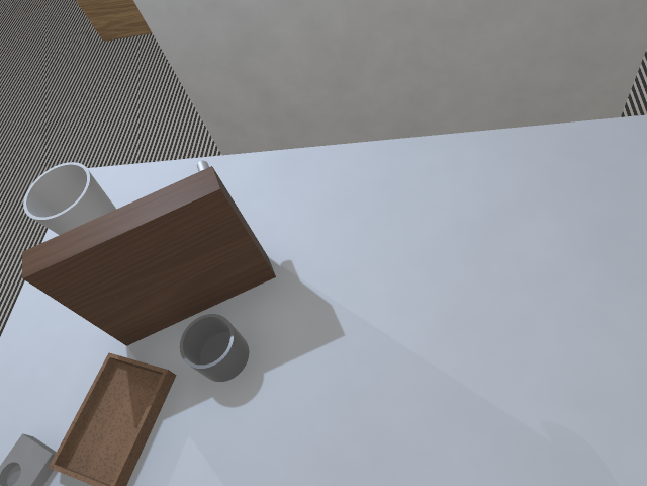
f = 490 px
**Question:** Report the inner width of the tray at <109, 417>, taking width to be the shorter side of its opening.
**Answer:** 2 inches

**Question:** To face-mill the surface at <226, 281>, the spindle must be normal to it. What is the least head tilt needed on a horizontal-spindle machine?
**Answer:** 0 deg

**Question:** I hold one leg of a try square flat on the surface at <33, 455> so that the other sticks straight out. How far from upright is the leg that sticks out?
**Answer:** 0 deg

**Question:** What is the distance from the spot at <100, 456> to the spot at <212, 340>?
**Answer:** 5 inches

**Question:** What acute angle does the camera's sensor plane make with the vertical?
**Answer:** 56 deg

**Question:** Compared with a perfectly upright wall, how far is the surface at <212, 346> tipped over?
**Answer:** 90 deg

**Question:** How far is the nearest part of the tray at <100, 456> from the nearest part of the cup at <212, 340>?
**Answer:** 1 inch

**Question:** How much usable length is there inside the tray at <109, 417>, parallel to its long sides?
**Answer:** 4 inches

